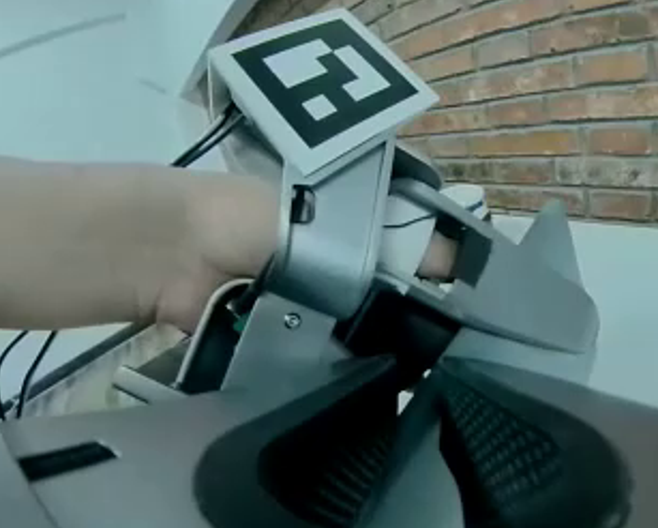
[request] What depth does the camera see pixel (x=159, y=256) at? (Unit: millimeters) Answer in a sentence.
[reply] From the viewpoint of this photo, pixel (x=159, y=256) is 126 mm away.
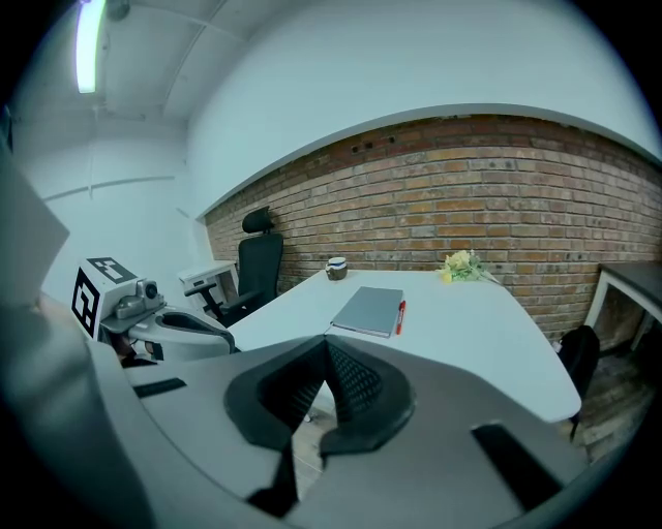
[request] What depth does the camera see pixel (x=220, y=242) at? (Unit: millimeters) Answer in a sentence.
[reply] From the viewpoint of this photo, pixel (x=220, y=242) is 1800 mm away.
